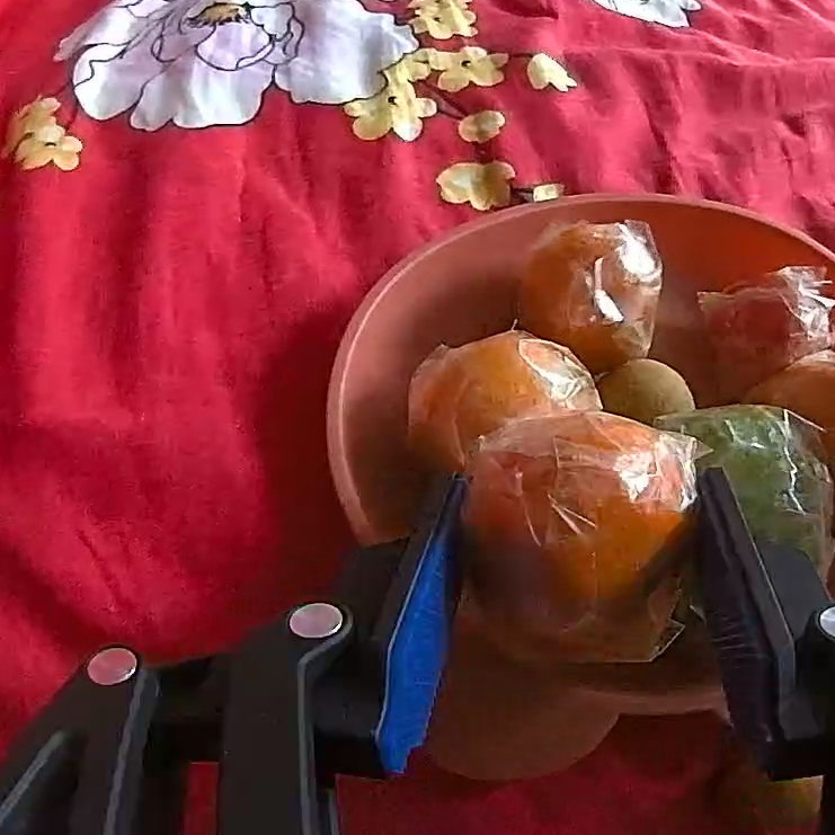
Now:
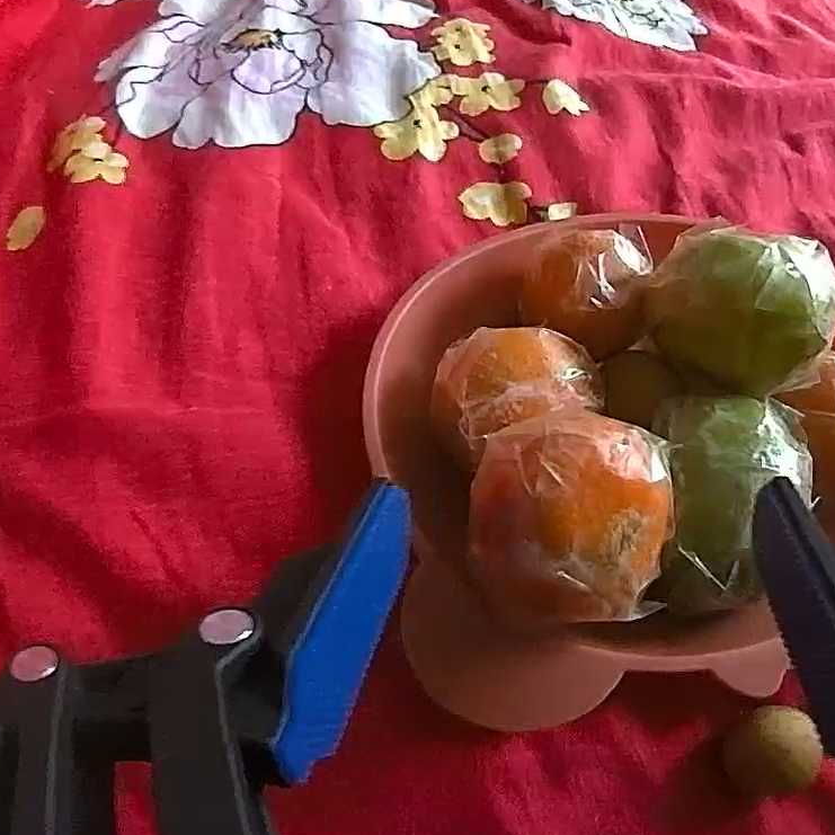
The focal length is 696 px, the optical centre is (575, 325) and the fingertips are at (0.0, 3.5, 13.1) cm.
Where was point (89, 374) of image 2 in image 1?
[38, 376]
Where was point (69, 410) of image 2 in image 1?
[17, 417]
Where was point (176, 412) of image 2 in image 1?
[127, 419]
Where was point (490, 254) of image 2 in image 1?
[471, 241]
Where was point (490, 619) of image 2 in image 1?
[480, 660]
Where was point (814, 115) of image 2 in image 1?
[812, 95]
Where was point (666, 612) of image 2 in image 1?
[671, 650]
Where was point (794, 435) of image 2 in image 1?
[814, 453]
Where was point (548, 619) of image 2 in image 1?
[542, 660]
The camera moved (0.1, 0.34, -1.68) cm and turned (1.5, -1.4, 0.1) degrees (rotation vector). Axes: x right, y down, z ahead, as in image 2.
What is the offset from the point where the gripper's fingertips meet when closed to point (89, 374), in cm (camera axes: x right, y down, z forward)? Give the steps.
In image 1: (38, 376)
Lens distortion: too large to triangulate
Depth ≈ 14.6 cm
Right of the camera ≈ -12.4 cm
Down from the camera ≈ 1.3 cm
From the fingertips = (right, down, depth) - fingertips = (-12.4, 1.3, 14.6) - (0.0, 3.5, 13.1) = (-12.4, -2.2, 1.5) cm
Between the fingers? no
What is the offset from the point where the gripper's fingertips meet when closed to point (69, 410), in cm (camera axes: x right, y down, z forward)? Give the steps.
In image 1: (17, 417)
Lens distortion: too large to triangulate
Depth ≈ 13.9 cm
Right of the camera ≈ -12.6 cm
Down from the camera ≈ 2.1 cm
From the fingertips = (right, down, depth) - fingertips = (-12.6, 2.1, 13.9) - (0.0, 3.5, 13.1) = (-12.6, -1.4, 0.8) cm
Between the fingers? no
